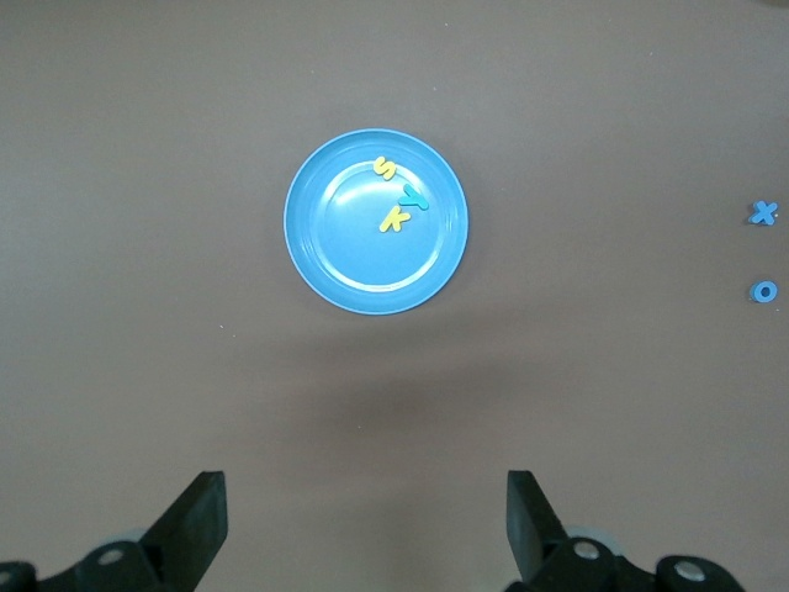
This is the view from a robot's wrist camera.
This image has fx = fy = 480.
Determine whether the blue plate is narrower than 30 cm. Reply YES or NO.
YES

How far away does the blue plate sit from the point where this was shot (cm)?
52.9

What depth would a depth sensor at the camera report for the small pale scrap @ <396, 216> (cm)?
52.5

